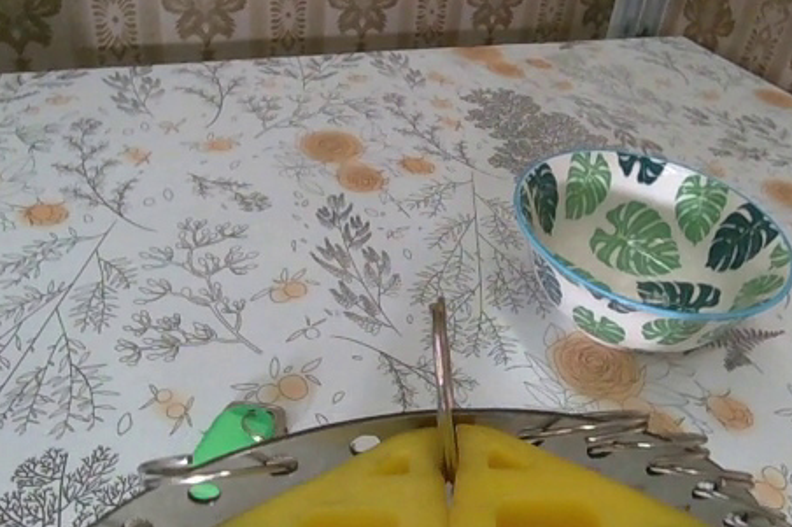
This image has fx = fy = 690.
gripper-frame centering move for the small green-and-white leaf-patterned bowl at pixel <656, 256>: 11.1 centimetres right, then 9.9 centimetres down
